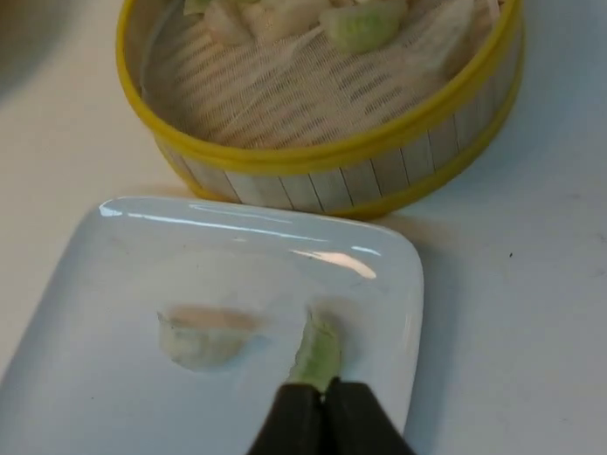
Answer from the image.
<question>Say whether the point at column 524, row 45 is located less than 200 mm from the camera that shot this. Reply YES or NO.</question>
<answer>NO.</answer>
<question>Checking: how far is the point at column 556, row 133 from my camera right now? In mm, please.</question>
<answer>493 mm.</answer>
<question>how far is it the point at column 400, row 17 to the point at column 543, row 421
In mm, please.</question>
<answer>Best guess: 272 mm.</answer>
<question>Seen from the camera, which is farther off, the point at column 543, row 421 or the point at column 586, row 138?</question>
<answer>The point at column 586, row 138 is farther.</answer>
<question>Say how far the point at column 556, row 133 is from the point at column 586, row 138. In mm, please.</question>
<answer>Close to 18 mm.</answer>
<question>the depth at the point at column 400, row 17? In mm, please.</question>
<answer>The camera is 525 mm from the point at column 400, row 17.</answer>
